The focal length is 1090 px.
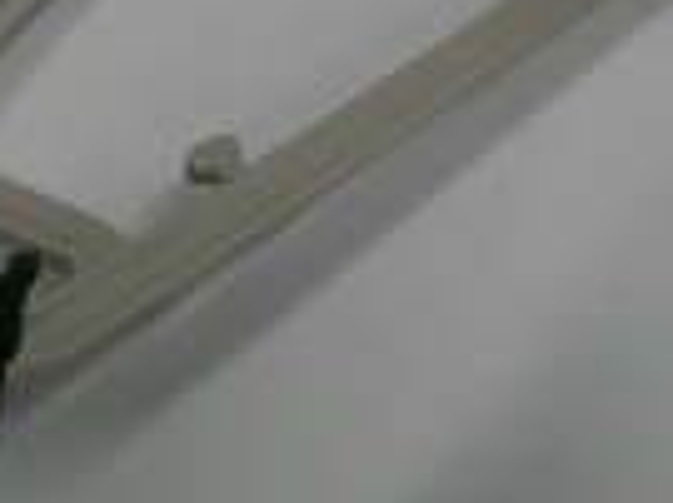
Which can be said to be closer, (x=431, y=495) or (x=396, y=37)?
(x=431, y=495)

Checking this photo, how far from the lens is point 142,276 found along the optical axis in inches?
7.55

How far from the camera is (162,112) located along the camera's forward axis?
212mm

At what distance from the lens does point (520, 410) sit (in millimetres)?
180

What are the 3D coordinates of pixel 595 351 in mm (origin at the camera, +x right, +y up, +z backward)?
(44, -17, -186)

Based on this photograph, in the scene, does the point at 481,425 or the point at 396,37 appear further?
the point at 396,37

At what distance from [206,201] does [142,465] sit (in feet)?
0.164

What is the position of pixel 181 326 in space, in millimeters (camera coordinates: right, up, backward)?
(-26, -12, -187)

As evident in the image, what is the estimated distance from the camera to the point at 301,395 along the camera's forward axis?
181 millimetres

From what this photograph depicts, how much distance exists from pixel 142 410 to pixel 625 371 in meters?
0.081

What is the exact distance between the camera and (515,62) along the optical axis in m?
0.220

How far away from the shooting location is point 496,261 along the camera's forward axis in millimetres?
195

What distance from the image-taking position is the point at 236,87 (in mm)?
215

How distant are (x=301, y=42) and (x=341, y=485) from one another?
0.094 meters

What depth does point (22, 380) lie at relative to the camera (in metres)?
0.182

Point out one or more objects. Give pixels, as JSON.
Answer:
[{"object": "grey plastic hanger", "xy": [416, 82]}]

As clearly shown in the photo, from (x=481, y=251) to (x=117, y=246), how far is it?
0.065 m
